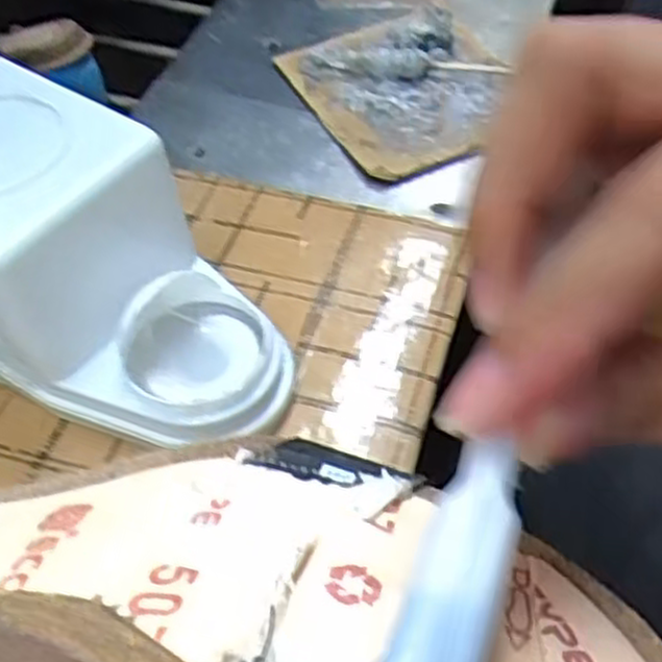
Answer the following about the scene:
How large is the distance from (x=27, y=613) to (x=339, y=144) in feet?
1.379

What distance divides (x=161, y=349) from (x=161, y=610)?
262mm

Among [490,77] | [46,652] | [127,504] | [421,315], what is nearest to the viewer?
[46,652]

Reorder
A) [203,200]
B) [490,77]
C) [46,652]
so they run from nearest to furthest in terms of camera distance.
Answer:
[46,652], [203,200], [490,77]

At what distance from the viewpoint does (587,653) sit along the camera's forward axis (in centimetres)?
13.1

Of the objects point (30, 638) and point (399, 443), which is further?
point (399, 443)

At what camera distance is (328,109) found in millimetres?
542

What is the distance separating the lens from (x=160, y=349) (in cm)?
38.4

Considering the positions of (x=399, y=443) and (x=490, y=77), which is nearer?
(x=399, y=443)

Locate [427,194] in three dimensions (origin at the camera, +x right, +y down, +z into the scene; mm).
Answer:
(60, -81, 491)

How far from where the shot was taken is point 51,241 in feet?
1.068

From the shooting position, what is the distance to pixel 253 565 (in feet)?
0.452

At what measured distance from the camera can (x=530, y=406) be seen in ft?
0.396

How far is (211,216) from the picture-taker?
1.568ft

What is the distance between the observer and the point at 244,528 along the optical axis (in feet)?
0.489

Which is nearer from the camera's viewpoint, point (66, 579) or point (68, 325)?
point (66, 579)

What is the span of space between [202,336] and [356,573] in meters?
0.262

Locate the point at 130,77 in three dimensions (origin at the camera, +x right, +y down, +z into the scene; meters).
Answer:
(-0.152, -0.193, 0.664)

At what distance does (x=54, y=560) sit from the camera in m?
0.149

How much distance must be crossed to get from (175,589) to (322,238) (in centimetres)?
34.2

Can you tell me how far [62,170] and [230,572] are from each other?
251 millimetres

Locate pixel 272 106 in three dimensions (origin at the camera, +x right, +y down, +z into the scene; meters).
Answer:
(-0.036, -0.144, 0.548)

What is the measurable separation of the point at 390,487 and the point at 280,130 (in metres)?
0.405
